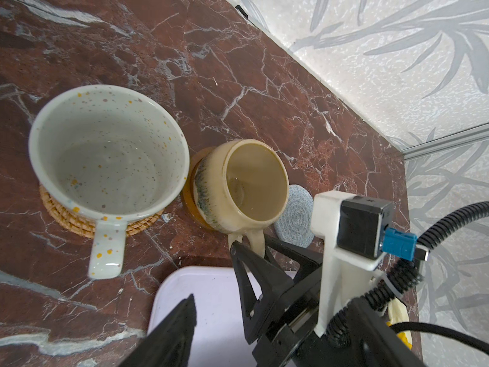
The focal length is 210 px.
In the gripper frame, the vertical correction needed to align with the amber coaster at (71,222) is 26 millimetres down.
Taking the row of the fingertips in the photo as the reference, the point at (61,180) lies above it.
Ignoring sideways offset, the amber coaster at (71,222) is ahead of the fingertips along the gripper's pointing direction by 104 millimetres.
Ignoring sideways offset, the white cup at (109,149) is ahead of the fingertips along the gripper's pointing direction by 151 millimetres.
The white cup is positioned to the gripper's left.
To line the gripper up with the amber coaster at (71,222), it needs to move 184 millimetres left.
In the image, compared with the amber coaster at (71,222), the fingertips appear lower.
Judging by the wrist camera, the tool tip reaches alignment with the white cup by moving up.
